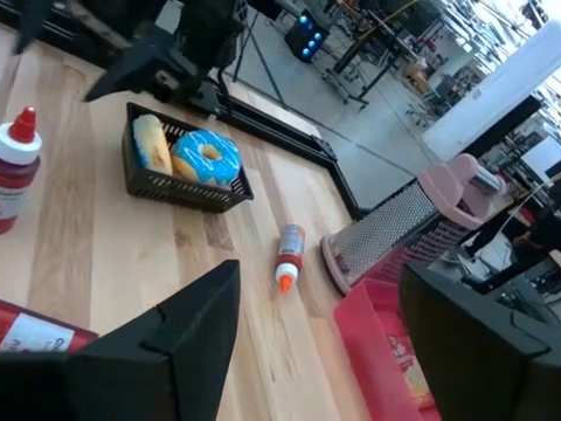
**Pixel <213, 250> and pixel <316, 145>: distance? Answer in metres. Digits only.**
0.489

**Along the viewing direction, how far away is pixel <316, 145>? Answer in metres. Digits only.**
0.875

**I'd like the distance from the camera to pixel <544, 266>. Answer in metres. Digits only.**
2.855

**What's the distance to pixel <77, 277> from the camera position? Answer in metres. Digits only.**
0.332

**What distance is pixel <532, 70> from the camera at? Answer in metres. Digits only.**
3.744

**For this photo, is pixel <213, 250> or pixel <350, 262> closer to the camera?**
pixel <213, 250>

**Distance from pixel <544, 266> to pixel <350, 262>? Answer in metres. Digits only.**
3.021

